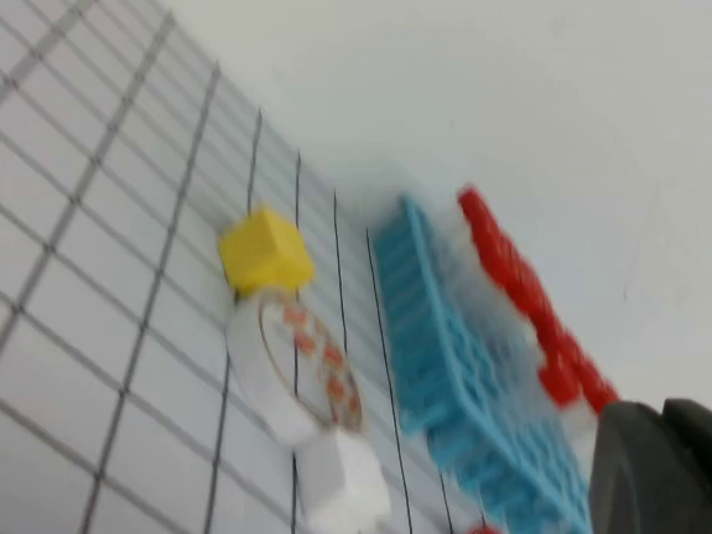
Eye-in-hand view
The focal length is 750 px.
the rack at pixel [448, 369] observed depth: 0.486 m.
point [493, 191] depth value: 0.696 m.
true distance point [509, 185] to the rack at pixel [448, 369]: 0.265 m.
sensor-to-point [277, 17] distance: 0.595 m.
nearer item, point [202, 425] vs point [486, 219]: Point [202, 425].
